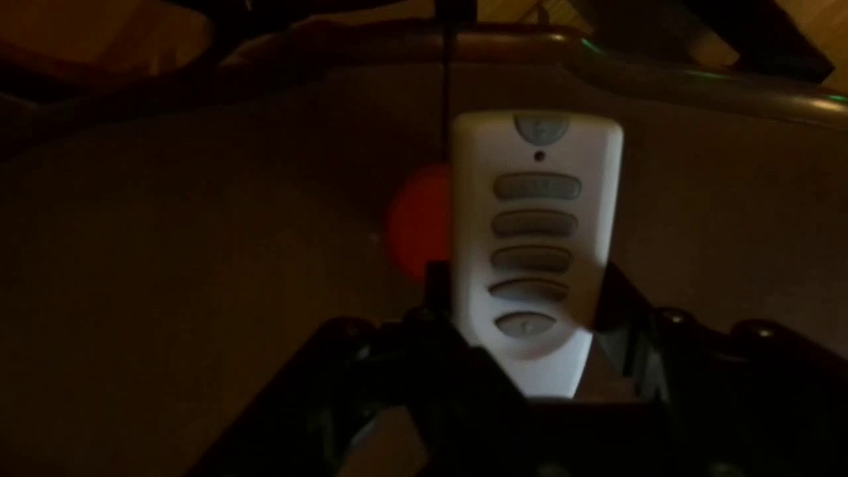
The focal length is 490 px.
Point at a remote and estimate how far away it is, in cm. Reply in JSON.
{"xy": [536, 225], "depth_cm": 13.6}
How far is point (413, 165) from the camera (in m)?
0.243
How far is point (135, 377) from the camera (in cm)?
28.4
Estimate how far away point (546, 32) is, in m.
0.229
